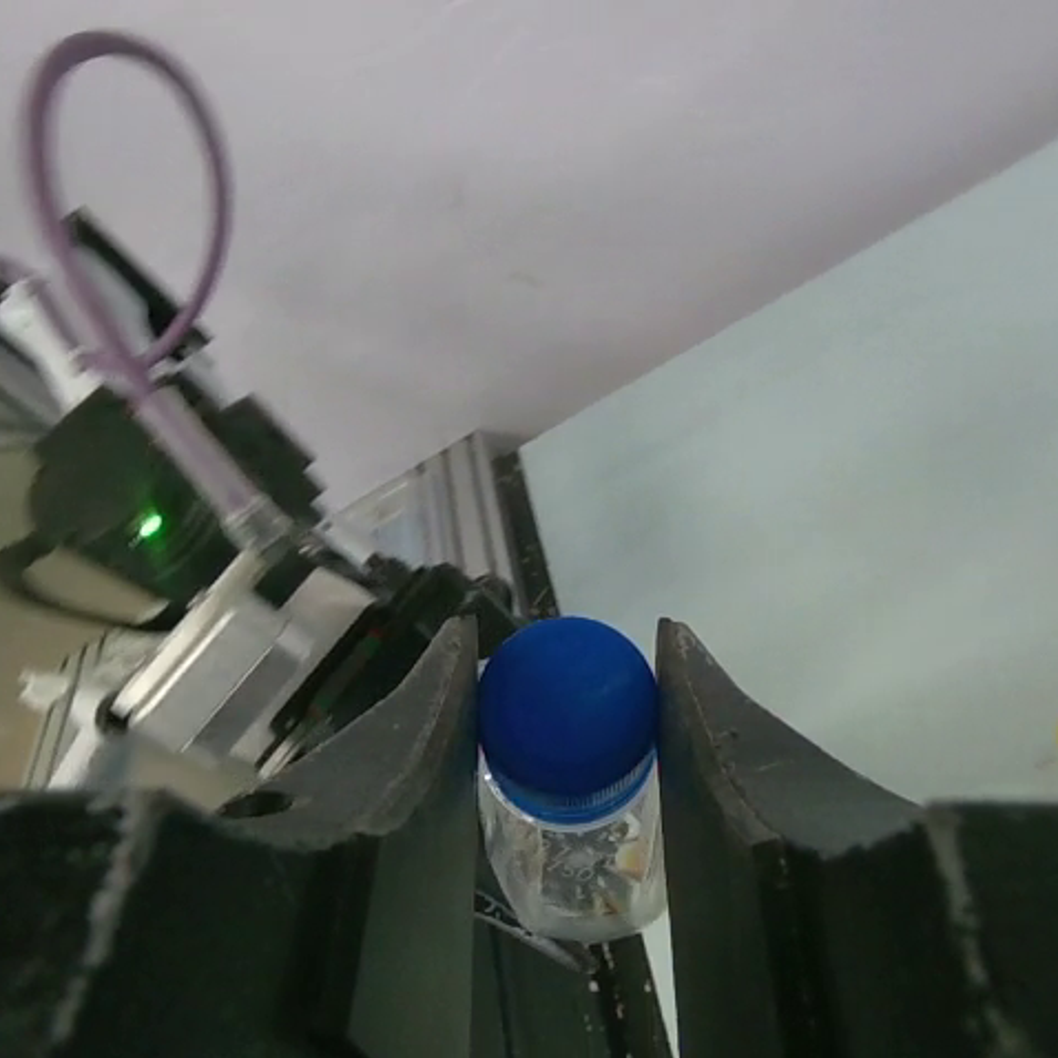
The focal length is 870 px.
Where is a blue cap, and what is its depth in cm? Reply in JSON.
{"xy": [565, 709], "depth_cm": 12.3}
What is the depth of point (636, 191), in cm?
74.9
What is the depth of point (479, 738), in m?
0.10
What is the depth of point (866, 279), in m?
0.74
